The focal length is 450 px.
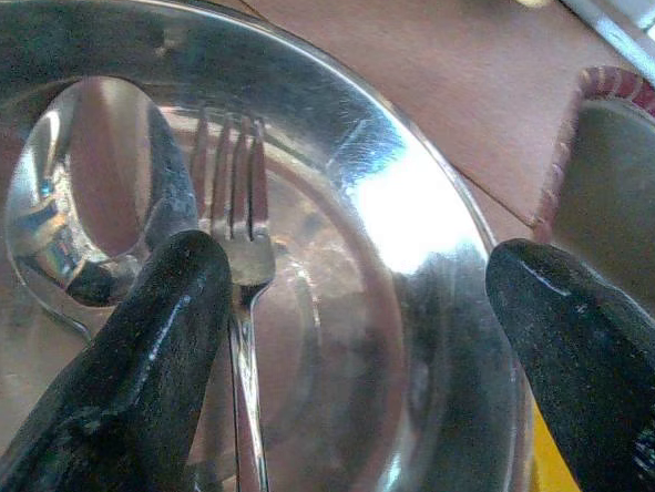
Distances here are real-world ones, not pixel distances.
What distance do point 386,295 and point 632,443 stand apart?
87 millimetres

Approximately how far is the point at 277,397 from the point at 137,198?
6.4cm

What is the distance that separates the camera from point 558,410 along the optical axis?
7.6cm

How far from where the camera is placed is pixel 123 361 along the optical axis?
63 mm

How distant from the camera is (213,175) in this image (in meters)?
0.138

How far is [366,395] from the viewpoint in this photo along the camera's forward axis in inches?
5.04

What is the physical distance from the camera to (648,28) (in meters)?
0.338

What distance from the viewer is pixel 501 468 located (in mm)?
106

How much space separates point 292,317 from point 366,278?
28mm

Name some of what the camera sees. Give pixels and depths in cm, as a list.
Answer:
- spoon (85,198): 10.6 cm
- fork (243,255): 11.7 cm

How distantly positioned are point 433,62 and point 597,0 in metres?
0.204

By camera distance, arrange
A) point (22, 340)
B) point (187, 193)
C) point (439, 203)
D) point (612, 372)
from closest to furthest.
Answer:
1. point (612, 372)
2. point (22, 340)
3. point (187, 193)
4. point (439, 203)

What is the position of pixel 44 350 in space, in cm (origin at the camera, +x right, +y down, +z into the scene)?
(-6.5, 2.4, 10.2)

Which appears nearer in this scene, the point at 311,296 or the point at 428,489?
the point at 428,489

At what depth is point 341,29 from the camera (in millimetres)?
198

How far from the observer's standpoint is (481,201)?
0.625ft

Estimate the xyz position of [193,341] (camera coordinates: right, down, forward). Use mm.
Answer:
(-23, 16, 77)

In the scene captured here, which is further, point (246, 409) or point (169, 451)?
point (246, 409)
